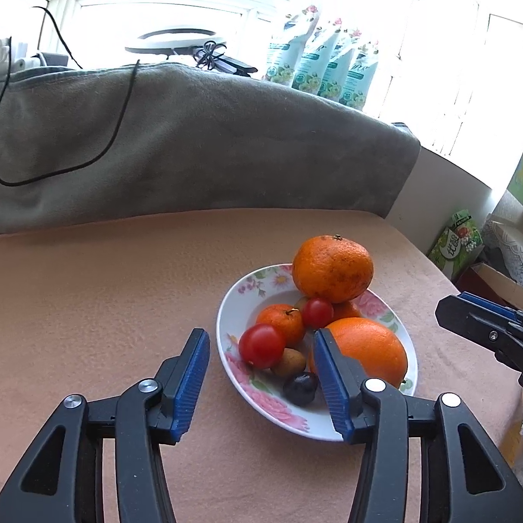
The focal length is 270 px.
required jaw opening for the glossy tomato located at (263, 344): 31 mm
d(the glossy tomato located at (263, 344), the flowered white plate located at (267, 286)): 82 mm
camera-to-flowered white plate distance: 249 mm
